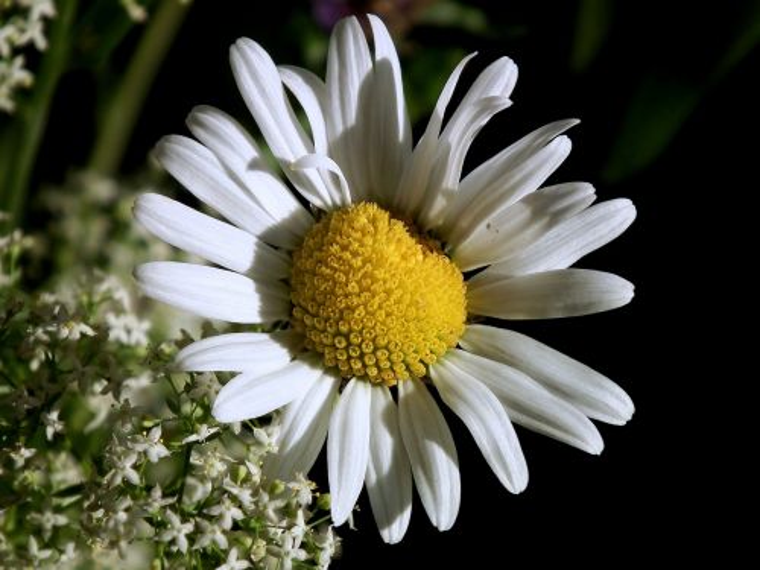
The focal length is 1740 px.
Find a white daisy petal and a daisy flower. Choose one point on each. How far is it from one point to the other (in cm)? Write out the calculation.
White daisy petal: pixel (386, 117), depth ~ 15.8 cm
Daisy flower: pixel (386, 275), depth ~ 15.4 cm
Offset in the image plane ~ 1.4 cm
Depth offset = 15.8 - 15.4 = 0.4 cm
Total distance = sqrt(offset in the image plane**2 + depth offset**2) = sqrt(1.4**2 + 0.4**2) = 1.5 cm
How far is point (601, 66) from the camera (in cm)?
21.0
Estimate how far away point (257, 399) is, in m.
0.15
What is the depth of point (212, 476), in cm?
14.8
